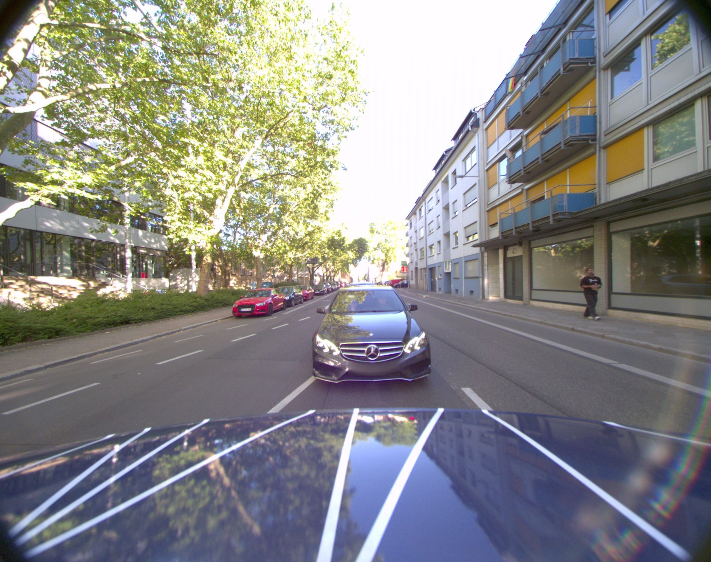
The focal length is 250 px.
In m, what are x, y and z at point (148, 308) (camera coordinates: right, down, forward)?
(-8.96, 1.08, 10.75)

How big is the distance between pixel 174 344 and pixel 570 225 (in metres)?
14.7

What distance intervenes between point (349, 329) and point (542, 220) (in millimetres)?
9987

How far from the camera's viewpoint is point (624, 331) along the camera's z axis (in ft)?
23.3

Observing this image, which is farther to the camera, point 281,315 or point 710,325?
point 281,315

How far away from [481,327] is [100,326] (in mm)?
13072

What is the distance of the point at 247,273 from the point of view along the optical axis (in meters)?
53.1

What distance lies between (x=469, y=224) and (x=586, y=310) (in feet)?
41.3

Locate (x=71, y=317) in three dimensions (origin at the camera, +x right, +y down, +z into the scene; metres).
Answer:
(-9.43, 1.12, 8.24)

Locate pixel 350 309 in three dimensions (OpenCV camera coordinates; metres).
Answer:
(-0.15, 0.58, 5.67)

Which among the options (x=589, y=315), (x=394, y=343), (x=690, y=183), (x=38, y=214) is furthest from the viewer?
(x=38, y=214)

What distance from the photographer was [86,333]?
26.3 ft

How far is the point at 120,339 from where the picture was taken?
811 cm

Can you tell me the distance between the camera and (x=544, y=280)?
1275 centimetres

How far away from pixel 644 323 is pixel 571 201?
4.50 meters

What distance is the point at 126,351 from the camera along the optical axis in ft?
23.2

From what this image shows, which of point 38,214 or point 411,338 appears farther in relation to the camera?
point 38,214

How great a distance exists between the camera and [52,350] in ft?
22.3

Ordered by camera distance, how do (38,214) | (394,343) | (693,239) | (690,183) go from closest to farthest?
1. (394,343)
2. (690,183)
3. (693,239)
4. (38,214)

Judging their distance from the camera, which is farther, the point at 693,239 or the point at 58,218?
the point at 58,218

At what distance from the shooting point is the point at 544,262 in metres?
12.7

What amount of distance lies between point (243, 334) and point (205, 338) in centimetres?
113

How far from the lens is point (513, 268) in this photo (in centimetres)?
1421
